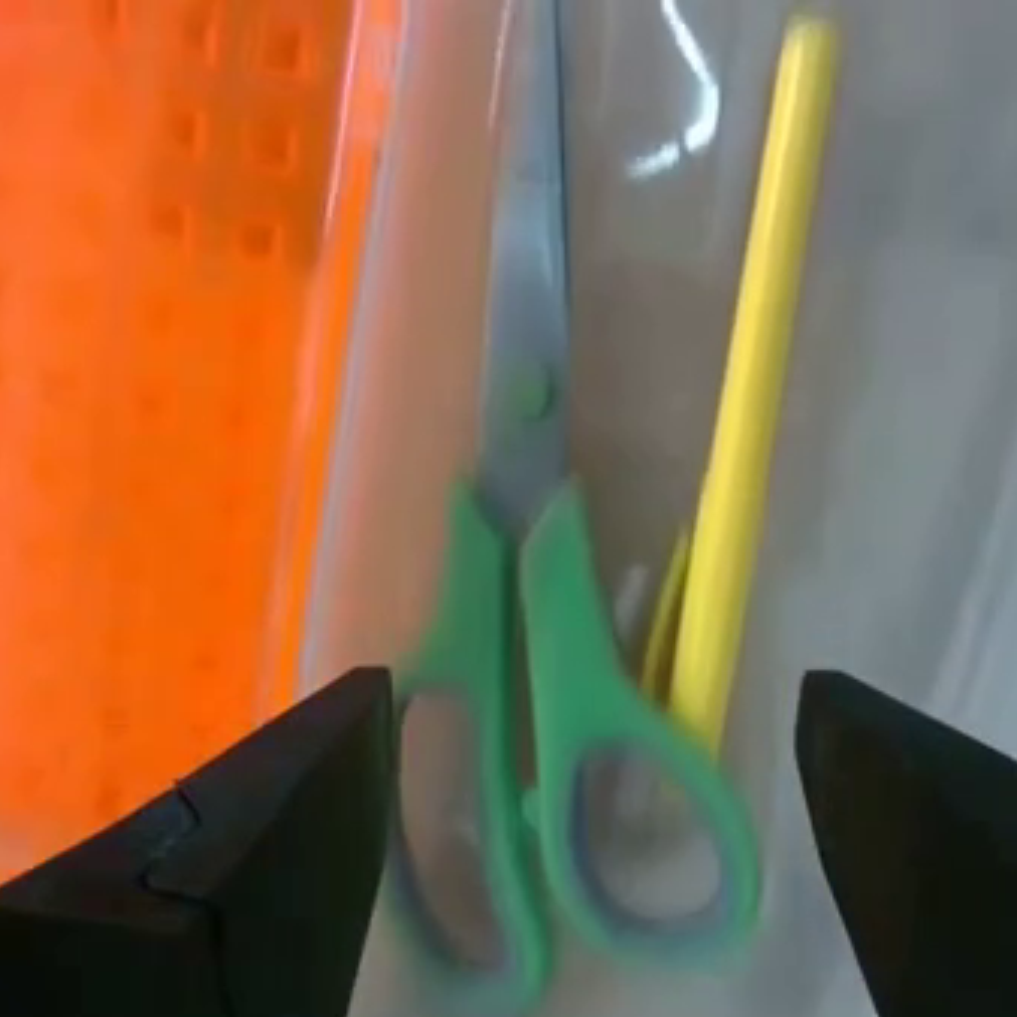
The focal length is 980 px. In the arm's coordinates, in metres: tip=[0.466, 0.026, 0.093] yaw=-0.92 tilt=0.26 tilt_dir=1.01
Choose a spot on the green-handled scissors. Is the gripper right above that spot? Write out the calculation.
Green-handled scissors: pixel (577, 671)
Where the gripper would land: (616, 618)
Gap right in the picture ≈ -0.007 m
Gap up in the picture ≈ -0.009 m
Picture right, in the arm's axes = (cos(yaw), sin(yaw)) = (cos(-0.92), sin(-0.92)) = (0.606, -0.796)
Picture up, in the arm's axes = (-sin(yaw), cos(yaw)) = (0.796, 0.606)
Move = gap right · picture right + gap up · picture up = -0.007 · (0.606, -0.796) + (-0.009) · (0.796, 0.606) = (-0.011, 0.000) m
Goal = tip + move = (0.466, 0.026) + (-0.011, 0.000) = (0.455, 0.026) m
Distance to move = √((-0.011)² + 0.000²) = 0.011 m
Lined up (within 0.02 m)? 0.011 < 0.02, so yes
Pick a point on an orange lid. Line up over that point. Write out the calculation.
Orange lid: pixel (4, 424)
Where the gripper would land: (616, 618)
Gap right in the picture ≈ -0.119 m
Gap up in the picture ≈ 0.037 m
Picture right, in the arm's axes = (cos(yaw), sin(yaw)) = (cos(-0.92), sin(-0.92)) = (0.606, -0.796)
Picture up, in the arm's axes = (-sin(yaw), cos(yaw)) = (0.796, 0.606)
Move = gap right · picture right + gap up · picture up = -0.119 · (0.606, -0.796) + 0.037 · (0.796, 0.606) = (-0.043, 0.117) m
Goal = tip + move = (0.466, 0.026) + (-0.043, 0.117) = (0.423, 0.143) m
Distance to move = √((-0.043)² + 0.117²) = 0.125 m
Lined up already (within 0.02 m)? 0.125 ≥ 0.02, so no
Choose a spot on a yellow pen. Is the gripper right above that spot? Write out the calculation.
Yellow pen: pixel (749, 360)
Where the gripper would land: (616, 618)
Gap right in the picture ≈ 0.022 m
Gap up in the picture ≈ 0.046 m
Picture right, in the arm's axes = (cos(yaw), sin(yaw)) = (cos(-0.92), sin(-0.92)) = (0.606, -0.796)
Picture up, in the arm's axes = (-sin(yaw), cos(yaw)) = (0.796, 0.606)
Move = gap right · picture right + gap up · picture up = 0.022 · (0.606, -0.796) + 0.046 · (0.796, 0.606) = (0.050, 0.010) m
Goal = tip + move = (0.466, 0.026) + (0.050, 0.010) = (0.516, 0.036) m
Distance to move = √(0.050² + 0.010²) = 0.051 m
Lined up (within 0.02 m)? 0.051 ≥ 0.02, so no
